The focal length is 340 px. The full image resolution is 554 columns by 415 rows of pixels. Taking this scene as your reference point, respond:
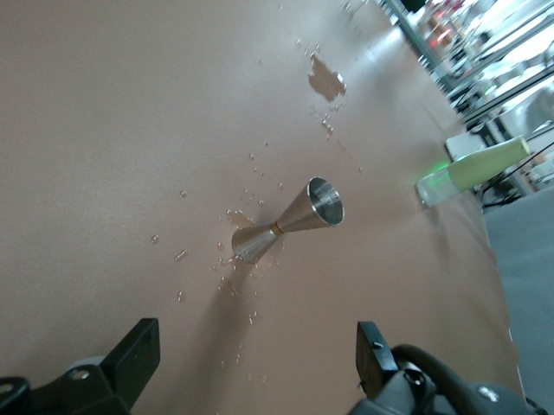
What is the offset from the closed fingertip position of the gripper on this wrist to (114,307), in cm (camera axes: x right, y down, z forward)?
(-11.5, 1.1, 9.0)

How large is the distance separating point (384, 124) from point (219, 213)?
650mm

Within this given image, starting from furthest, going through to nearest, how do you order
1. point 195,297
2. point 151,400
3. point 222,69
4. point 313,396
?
point 222,69 → point 313,396 → point 195,297 → point 151,400

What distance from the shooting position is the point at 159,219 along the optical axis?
31.2cm

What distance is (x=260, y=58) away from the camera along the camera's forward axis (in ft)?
1.879

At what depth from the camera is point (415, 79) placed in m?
1.386

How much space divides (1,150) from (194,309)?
0.632ft

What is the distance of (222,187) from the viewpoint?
1.255 feet

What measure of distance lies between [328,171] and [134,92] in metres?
0.322

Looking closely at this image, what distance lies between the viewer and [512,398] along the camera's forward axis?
93mm

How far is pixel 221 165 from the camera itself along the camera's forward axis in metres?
0.398

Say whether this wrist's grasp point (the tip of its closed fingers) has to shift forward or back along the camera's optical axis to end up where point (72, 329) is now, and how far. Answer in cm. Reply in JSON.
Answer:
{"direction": "forward", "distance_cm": 6.6}

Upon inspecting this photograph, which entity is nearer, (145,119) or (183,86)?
(145,119)

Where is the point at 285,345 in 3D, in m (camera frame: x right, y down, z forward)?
(0.006, 0.140, 0.349)

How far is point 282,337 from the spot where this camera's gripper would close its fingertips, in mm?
200

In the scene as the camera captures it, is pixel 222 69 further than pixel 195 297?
Yes

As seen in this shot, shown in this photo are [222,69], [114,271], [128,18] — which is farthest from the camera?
[222,69]

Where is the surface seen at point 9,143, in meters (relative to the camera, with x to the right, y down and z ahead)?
(-0.205, -0.052, 0.252)

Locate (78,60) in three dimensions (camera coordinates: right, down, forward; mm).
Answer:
(-197, -147, 325)

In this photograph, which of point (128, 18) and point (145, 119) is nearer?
point (145, 119)

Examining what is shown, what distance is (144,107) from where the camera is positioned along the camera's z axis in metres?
0.355

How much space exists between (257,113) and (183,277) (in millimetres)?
287

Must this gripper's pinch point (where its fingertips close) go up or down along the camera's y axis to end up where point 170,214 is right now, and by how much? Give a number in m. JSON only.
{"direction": "up", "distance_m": 0.059}

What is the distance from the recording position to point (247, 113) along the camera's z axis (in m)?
0.477

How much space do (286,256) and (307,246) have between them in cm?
4.4

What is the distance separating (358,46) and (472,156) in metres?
0.509

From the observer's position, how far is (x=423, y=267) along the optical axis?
2.157 feet
